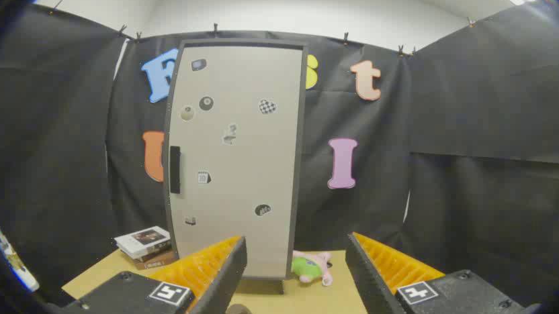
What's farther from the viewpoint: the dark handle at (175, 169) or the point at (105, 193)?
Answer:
the point at (105, 193)
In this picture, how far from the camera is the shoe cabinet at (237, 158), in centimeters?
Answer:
58.2cm
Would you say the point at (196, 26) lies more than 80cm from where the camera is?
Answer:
yes
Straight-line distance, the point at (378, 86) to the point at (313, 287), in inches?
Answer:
49.1in
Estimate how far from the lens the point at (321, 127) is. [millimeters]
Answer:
1178mm
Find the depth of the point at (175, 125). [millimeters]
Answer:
573mm
